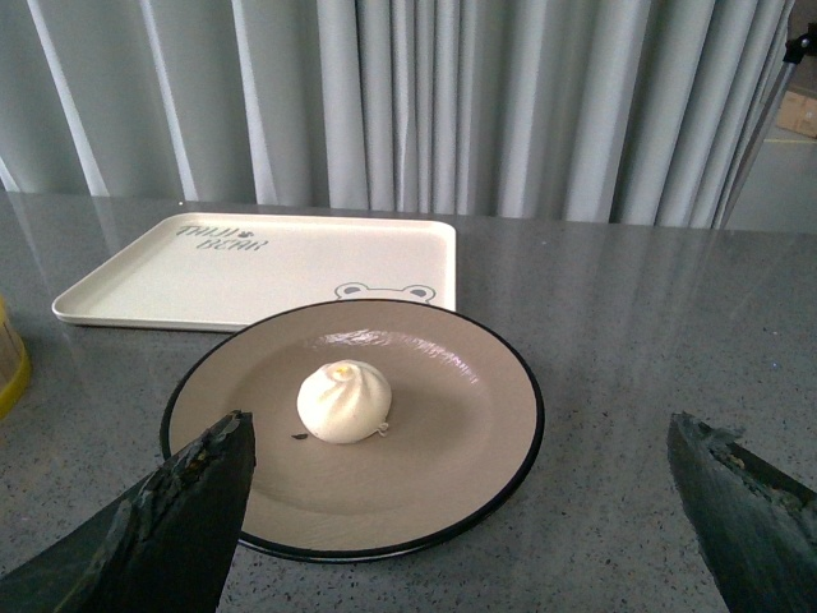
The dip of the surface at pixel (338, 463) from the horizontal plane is 2 degrees.
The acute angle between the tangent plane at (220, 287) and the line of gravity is 90 degrees.
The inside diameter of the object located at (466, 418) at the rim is 203 millimetres.
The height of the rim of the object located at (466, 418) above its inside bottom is 36 millimetres.
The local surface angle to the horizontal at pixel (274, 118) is 90 degrees.
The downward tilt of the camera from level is 30 degrees.
